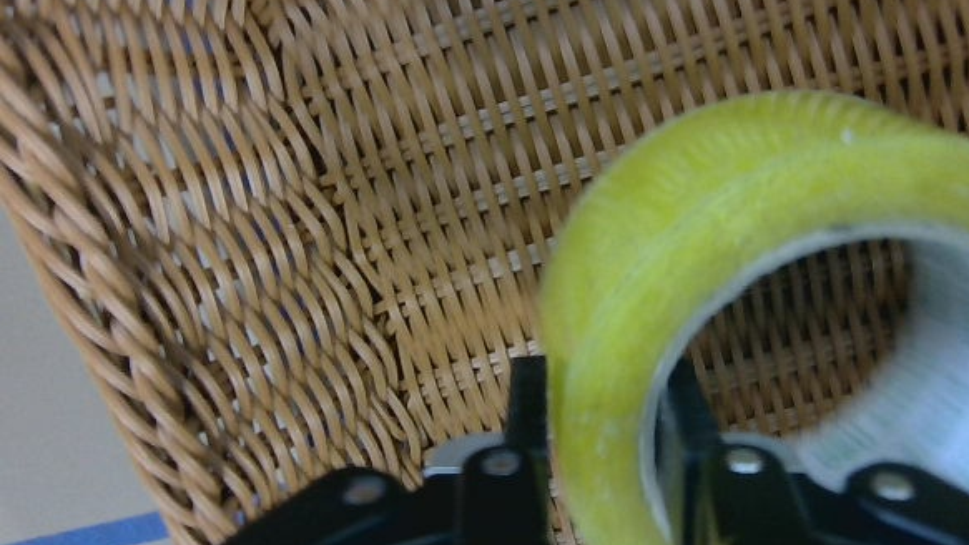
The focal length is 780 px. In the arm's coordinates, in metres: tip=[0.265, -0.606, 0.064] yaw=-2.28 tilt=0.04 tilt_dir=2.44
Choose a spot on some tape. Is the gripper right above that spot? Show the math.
Tape: at (748, 176)
Where the gripper would land: (601, 405)
Offset right in the picture ≈ 0.027 m
Offset up in the picture ≈ 0.048 m
Picture right, in the arm's axes = (cos(yaw), sin(yaw)) = (cos(-2.28), sin(-2.28)) = (-0.651, -0.759)
Picture up, in the arm's axes = (-sin(yaw), cos(yaw)) = (0.759, -0.651)
Move = offset right × picture right + offset up × picture up = 0.027 × (-0.651, -0.759) + 0.048 × (0.759, -0.651) = (0.019, -0.052) m
Target = tip + move = (0.265, -0.606) + (0.019, -0.052) = (0.284, -0.658) m
Distance to move = √(0.019² + (-0.052)²) = 0.055 m
Lined up (within 0.02 m)? 0.055 ≥ 0.02, so no
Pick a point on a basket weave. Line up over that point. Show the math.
Basket weave: at (418, 120)
Where the gripper would land: (601, 405)
Offset right in the picture ≈ -0.046 m
Offset up in the picture ≈ 0.051 m
Picture right, in the arm's axes = (cos(yaw), sin(yaw)) = (cos(-2.28), sin(-2.28)) = (-0.651, -0.759)
Picture up, in the arm's axes = (-sin(yaw), cos(yaw)) = (0.759, -0.651)
Move = offset right × picture right + offset up × picture up = -0.046 × (-0.651, -0.759) + 0.051 × (0.759, -0.651) = (0.069, 0.002) m
Target = tip + move = (0.265, -0.606) + (0.069, 0.002) = (0.334, -0.604) m
Distance to move = √(0.069² + 0.002²) = 0.069 m
Lined up before the move (within 0.02 m)? 0.069 ≥ 0.02, so no
